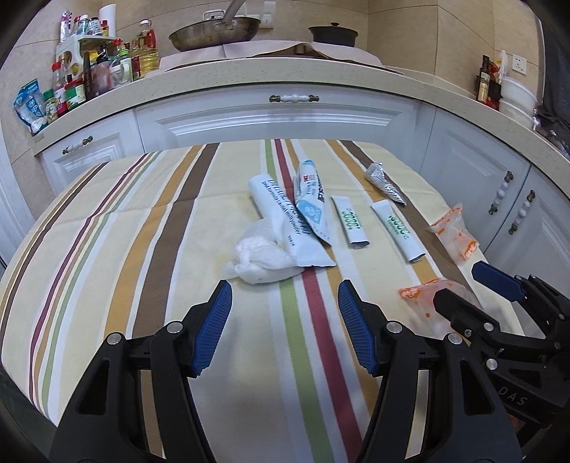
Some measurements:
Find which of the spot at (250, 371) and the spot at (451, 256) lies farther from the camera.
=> The spot at (451, 256) lies farther out.
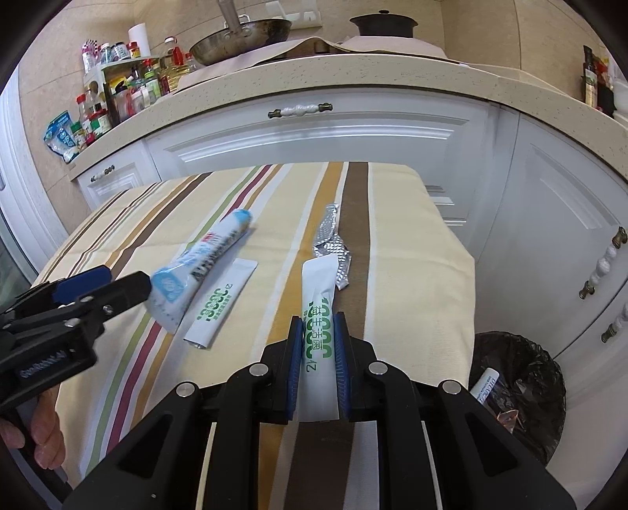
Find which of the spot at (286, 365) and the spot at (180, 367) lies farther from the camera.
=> The spot at (180, 367) lies farther out.
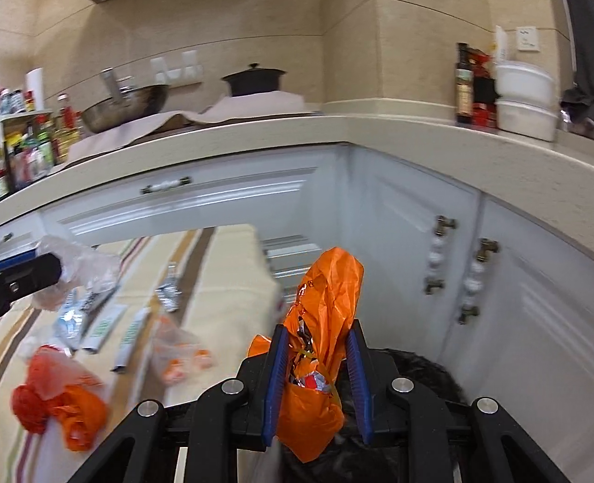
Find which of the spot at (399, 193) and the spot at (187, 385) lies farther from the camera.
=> The spot at (399, 193) lies farther out.
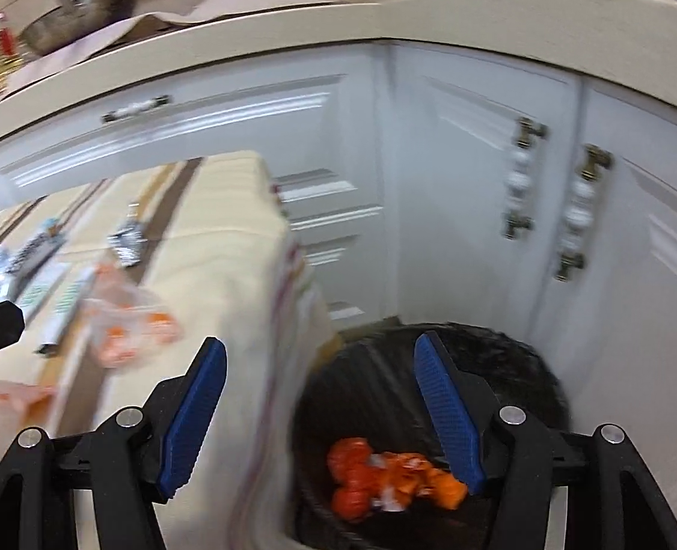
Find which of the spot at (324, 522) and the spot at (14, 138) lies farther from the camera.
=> The spot at (14, 138) lies farther out.
